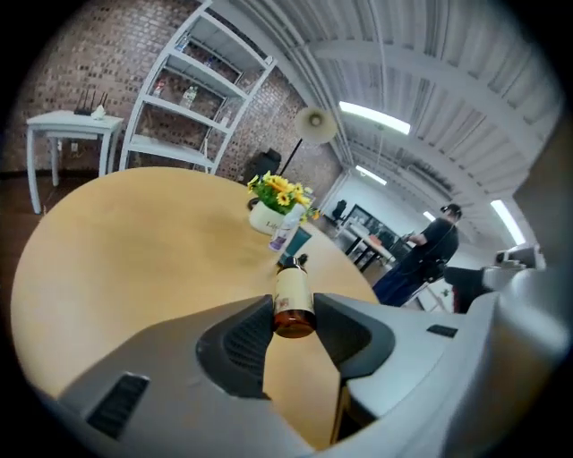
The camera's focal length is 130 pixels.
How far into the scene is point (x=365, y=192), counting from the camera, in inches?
200 inches.
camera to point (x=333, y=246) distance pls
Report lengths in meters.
0.71 meters.
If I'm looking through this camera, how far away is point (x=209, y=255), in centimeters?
24 centimeters.
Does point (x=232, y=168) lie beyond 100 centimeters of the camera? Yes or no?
Yes.
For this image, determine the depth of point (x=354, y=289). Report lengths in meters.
0.43 meters.
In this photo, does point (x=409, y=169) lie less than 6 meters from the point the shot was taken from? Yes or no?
Yes.
